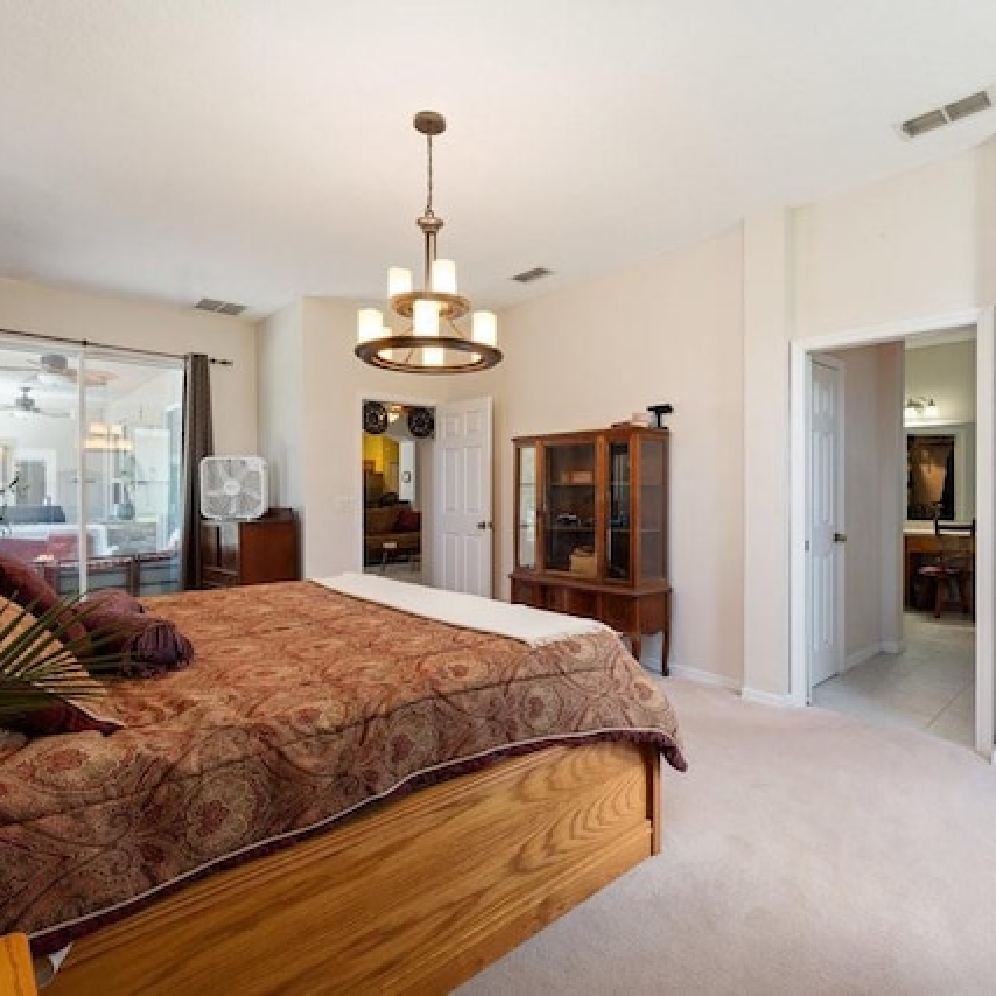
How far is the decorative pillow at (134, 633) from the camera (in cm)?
173.7
